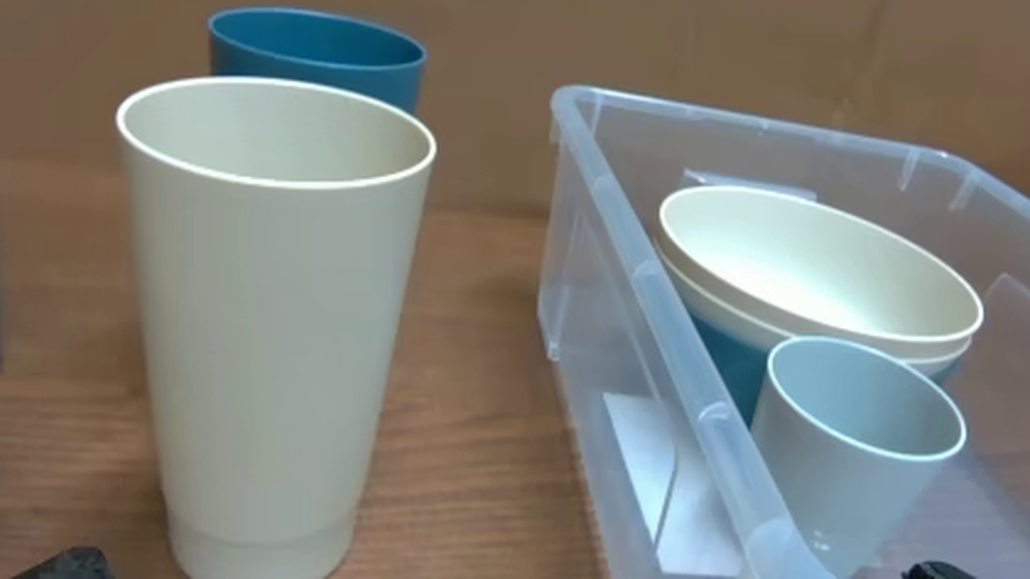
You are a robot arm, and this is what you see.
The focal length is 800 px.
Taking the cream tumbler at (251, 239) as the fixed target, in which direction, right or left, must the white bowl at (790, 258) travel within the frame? left
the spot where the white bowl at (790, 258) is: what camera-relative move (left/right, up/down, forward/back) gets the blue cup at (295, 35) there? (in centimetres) right 26.0; down 9.0; forward 12.5
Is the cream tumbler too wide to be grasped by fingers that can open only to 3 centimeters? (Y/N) Y
